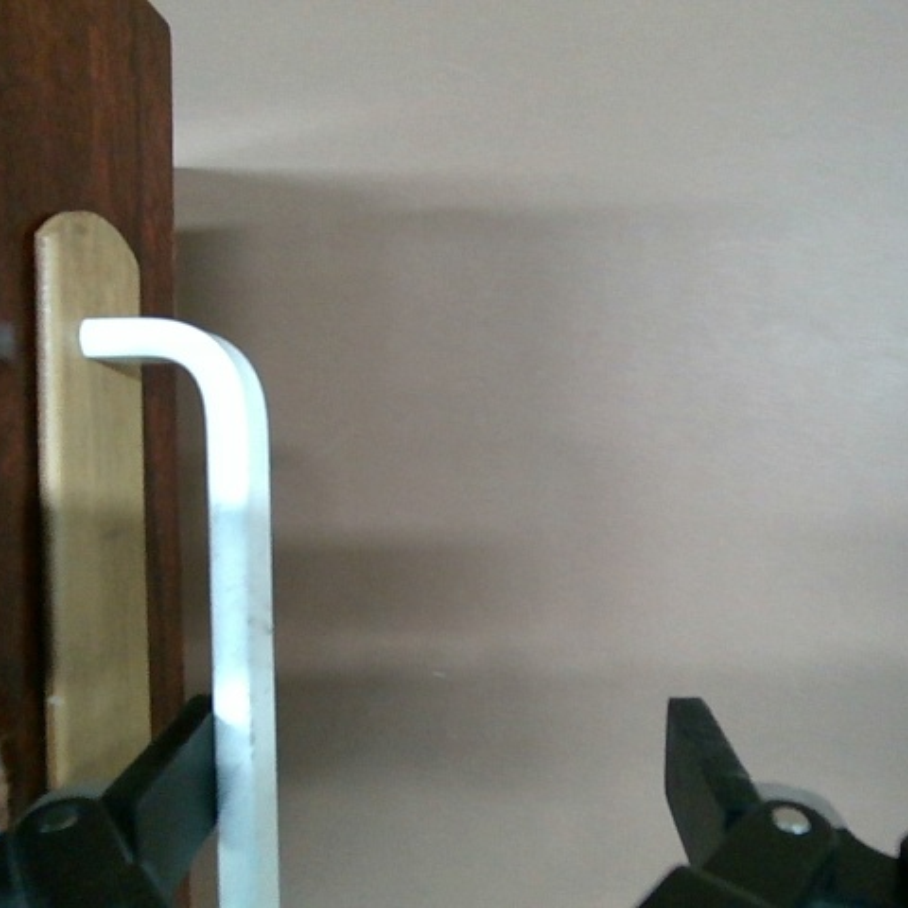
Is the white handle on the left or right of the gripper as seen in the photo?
left
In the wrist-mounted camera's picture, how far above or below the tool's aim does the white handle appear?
up: 78 millimeters
